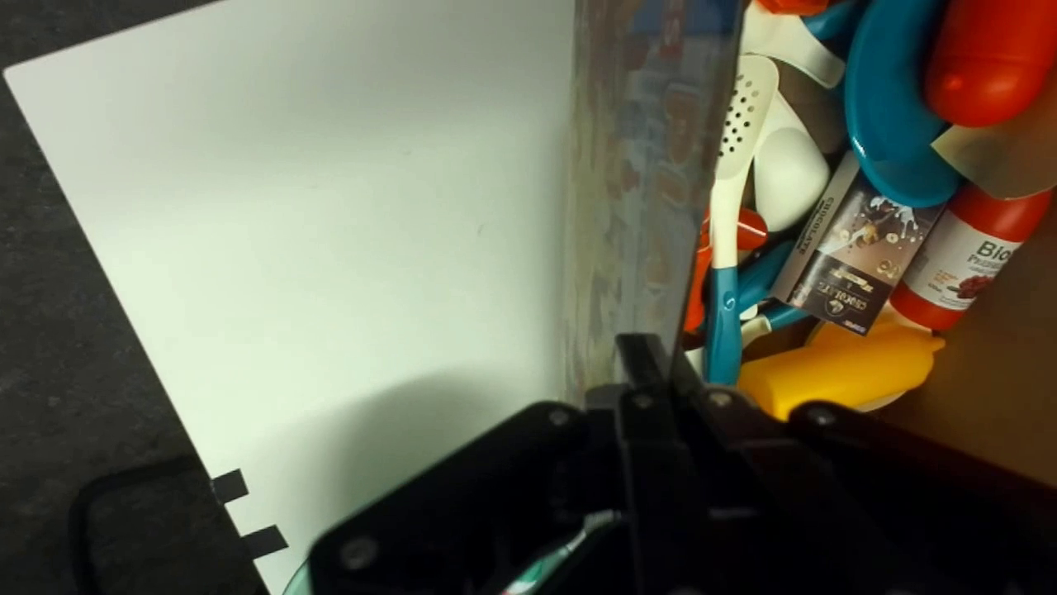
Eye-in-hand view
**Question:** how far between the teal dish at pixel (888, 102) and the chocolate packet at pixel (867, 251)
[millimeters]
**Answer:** around 63 millimeters

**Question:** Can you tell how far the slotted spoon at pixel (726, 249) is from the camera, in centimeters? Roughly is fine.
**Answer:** around 28 centimeters

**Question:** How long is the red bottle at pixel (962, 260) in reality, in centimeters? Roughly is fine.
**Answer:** around 6 centimeters

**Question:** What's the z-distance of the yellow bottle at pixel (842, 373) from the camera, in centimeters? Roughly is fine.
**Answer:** around 28 centimeters

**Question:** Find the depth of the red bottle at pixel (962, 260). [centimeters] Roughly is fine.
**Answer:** around 26 centimeters

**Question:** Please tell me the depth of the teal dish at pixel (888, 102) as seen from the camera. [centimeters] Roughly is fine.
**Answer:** around 25 centimeters

